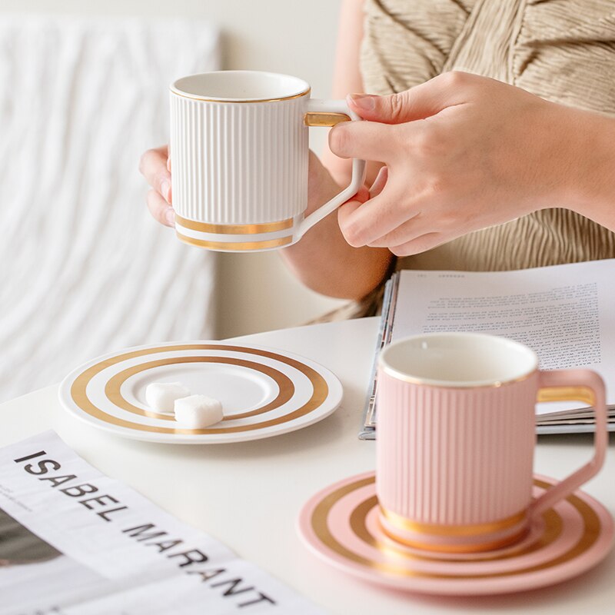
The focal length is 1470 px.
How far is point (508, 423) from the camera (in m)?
0.659
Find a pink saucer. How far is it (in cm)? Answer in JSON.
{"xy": [456, 573], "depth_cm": 66.2}
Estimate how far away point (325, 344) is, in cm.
99.9
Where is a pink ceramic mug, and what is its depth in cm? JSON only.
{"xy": [468, 439], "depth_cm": 65.7}
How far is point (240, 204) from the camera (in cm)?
84.1
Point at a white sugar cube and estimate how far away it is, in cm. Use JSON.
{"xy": [197, 411], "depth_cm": 82.1}
